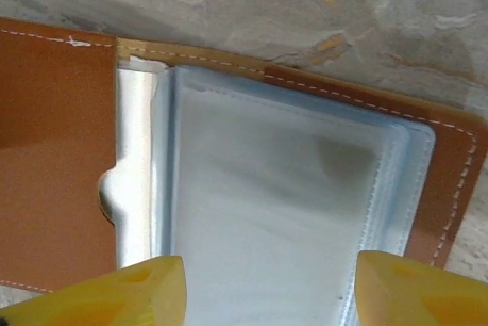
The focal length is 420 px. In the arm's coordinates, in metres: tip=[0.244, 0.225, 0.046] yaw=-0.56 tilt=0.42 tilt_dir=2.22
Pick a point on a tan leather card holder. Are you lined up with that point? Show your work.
Tan leather card holder: pixel (32, 87)
Where the gripper would land: (296, 230)
Gap right in the image ≈ -0.084 m
Gap up in the image ≈ 0.034 m
Image right, in the arm's axes = (cos(yaw), sin(yaw)) = (cos(-0.56), sin(-0.56)) = (0.847, -0.531)
Image up, in the arm's axes = (-sin(yaw), cos(yaw)) = (0.531, 0.847)
Move = gap right × image right + gap up × image up = -0.084 × (0.847, -0.531) + 0.034 × (0.531, 0.847) = (-0.053, 0.073) m
New position = tip + move = (0.244, 0.225) + (-0.053, 0.073) = (0.191, 0.298) m
Length of the move = √((-0.053)² + 0.073²) = 0.090 m
Lined up (within 0.02 m)? 0.090 ≥ 0.02, so no
